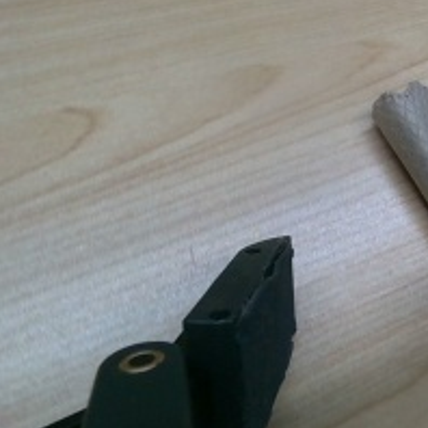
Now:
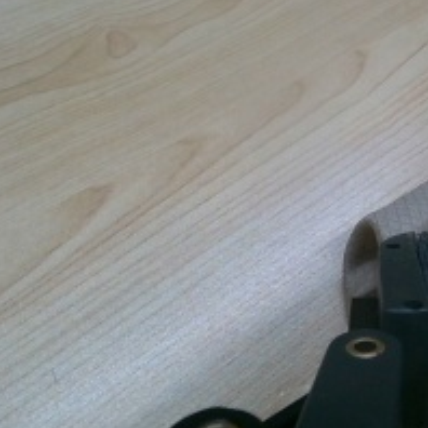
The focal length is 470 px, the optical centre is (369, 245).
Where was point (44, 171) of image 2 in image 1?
[214, 33]
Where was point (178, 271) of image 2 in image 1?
[343, 177]
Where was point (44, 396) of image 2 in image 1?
[178, 275]
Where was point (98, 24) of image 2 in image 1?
out of view
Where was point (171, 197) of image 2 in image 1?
[345, 97]
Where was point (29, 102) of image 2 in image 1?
out of view
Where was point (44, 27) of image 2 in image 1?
out of view
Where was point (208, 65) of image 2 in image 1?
out of view
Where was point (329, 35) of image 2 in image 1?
out of view
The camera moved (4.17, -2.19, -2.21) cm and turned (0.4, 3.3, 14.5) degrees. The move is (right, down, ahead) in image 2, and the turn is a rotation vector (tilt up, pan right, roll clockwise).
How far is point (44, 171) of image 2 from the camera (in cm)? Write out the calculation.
Match in image 1: (214, 33)
Lens distortion: small
With the camera's turn undone = (214, 33) rotated by (-0.4, -3.3, -14.5) degrees = (135, 82)
Shift in x = 135 − 44 = 91 px
Pixels from centre = 135 − 369 = -234 px
Depth = (focal length × move right − pixels from centre × move ahead) / shift = (470 × 4.17 − (-234) × (-2.21)) / 91 = (1959.9 − 517.14) / 91 = 1442.76 / 91 = 15.9 cm
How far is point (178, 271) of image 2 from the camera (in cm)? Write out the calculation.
Match in image 1: (343, 177)
Lens distortion: small
With the camera's turn undone = (343, 177) rotated by (-0.4, -3.3, -14.5) degrees = (300, 192)
Shift in x = 300 − 178 = 122 px
Pixels from centre = 300 − 369 = -69 px
Depth = (focal length × move right − pixels from centre × move ahead) / shift = (470 × 4.17 − (-69) × (-2.21)) / 122 = (1959.9 − 152.49) / 122 = 1807.41 / 122 = 14.8 cm
